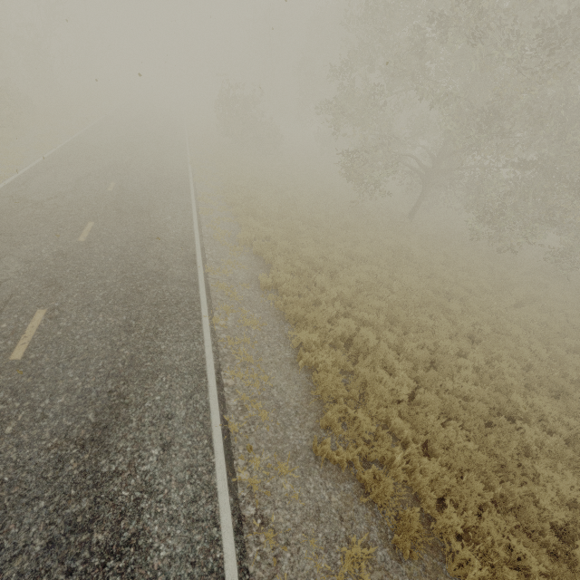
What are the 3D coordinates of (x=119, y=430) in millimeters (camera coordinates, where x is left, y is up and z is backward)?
(2948, -2432, -5004)

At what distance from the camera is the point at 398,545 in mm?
4734

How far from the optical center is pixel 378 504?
5.11 meters

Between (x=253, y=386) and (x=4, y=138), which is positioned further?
(x=4, y=138)

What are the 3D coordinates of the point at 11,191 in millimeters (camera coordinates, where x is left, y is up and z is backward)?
(10766, 3799, -11203)

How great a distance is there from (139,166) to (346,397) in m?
17.3

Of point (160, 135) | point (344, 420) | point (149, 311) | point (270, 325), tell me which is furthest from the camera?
point (160, 135)

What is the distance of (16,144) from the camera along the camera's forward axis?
16172 mm

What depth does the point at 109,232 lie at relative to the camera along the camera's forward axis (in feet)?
33.4

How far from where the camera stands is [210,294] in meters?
9.02

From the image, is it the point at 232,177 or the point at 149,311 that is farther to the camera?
the point at 232,177

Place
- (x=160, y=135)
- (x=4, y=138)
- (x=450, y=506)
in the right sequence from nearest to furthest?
(x=450, y=506) < (x=4, y=138) < (x=160, y=135)

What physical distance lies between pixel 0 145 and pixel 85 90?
30.4 metres

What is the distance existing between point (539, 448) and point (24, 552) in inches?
387

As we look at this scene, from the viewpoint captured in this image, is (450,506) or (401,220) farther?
(401,220)

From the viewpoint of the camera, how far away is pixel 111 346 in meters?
6.36

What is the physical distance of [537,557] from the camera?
195 inches

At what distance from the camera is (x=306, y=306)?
9.09 m

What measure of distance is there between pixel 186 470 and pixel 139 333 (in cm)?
341

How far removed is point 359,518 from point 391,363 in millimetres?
4021

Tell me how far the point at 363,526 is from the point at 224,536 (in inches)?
91.6

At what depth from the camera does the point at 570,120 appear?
15.1 meters

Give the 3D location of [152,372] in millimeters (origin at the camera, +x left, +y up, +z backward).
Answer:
(2894, -1729, -6113)
